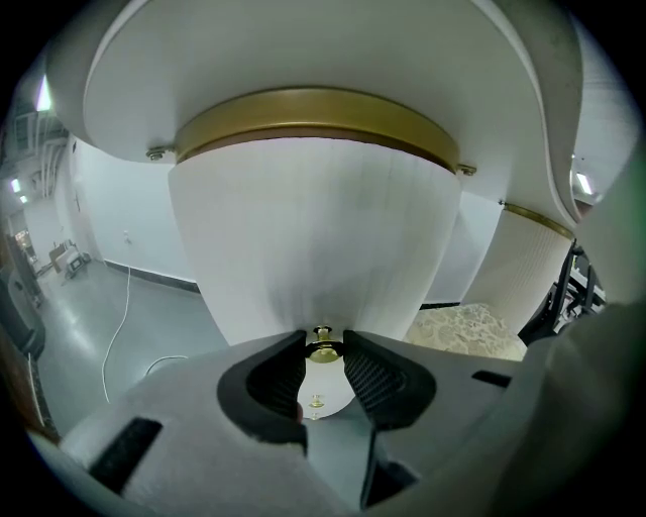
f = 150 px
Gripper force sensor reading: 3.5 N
Pixel (381,358) is how far from the camera, in inches?
2.5 inches
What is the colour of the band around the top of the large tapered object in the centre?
The band is gold.
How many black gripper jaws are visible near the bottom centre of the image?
Two jaws.
What is the true 3D distance from pixel (381,358) to the small brass knob seen at (321,349), in inches?
1.5 inches
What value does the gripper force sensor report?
The gripper force sensor reports 3.5 N.
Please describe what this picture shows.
A two-jawed gripper is positioned beneath a white, tapered lamp-like fixture with a metallic band, in an indoor room with a smooth floor and pale walls.
I'd like the distance from the camera to the small brass knob seen at (321,349). Report lengths in inches.
3.4 inches
